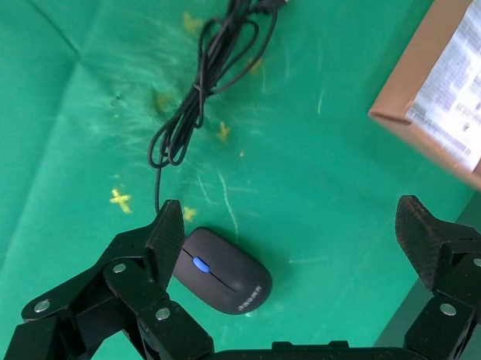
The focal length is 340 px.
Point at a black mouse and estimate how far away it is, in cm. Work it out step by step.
Pixel: (222, 270)
Endpoints: (203, 300), (240, 248)
Size in pixels = √((240 - 203)² + (300 - 248)²) = 64 px
True size ≈ 6.2 cm
Depth = focal length · true size / size in pixels = 340 · 6.2 / 64 = 32.9 cm
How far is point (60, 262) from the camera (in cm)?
27.7
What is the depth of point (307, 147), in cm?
32.0
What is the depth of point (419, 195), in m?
0.398
